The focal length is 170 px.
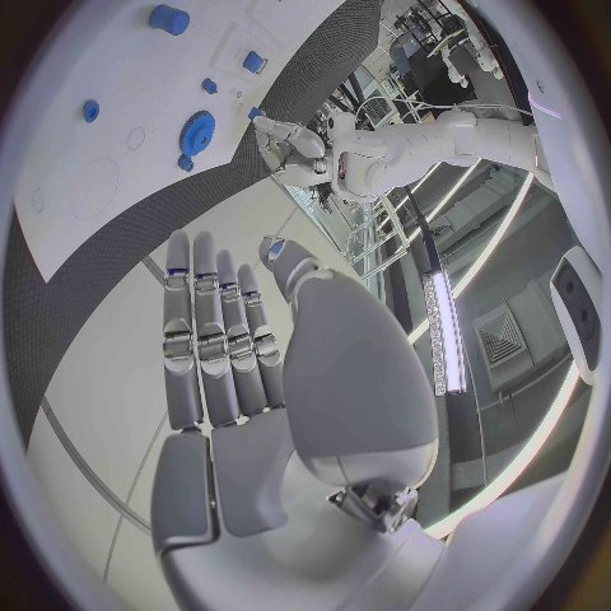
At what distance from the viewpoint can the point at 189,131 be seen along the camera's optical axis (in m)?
0.165

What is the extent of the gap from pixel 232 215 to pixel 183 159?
1.139 m

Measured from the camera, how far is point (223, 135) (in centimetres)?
25.0

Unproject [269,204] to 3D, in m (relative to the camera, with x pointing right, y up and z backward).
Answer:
(-0.252, 0.680, -1.339)

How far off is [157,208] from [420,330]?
5.862 ft

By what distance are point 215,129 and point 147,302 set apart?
114.5 cm

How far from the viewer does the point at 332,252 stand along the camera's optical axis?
55.72 inches

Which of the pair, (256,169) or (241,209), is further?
(241,209)

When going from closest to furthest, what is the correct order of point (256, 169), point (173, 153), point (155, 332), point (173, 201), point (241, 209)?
point (173, 153) < point (173, 201) < point (256, 169) < point (155, 332) < point (241, 209)

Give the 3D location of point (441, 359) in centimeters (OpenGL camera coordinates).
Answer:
(48.4, -14.7, -46.2)

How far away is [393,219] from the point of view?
4.438 feet

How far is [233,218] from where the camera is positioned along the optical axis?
1.224 meters

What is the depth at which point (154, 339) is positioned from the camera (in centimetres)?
91.7

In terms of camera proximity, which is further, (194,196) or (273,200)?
(273,200)

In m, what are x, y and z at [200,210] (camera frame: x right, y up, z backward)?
(-0.280, 0.216, -0.415)

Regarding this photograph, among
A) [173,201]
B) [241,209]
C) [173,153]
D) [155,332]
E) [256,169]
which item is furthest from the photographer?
[241,209]

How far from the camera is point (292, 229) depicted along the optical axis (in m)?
1.405

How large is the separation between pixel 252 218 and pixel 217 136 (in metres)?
1.122

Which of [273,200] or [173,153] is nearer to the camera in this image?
[173,153]

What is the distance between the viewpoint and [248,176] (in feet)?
1.766

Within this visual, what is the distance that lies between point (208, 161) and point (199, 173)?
0.029 meters

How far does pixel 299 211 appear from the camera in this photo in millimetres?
1373

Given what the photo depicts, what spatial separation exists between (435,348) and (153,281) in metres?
1.588
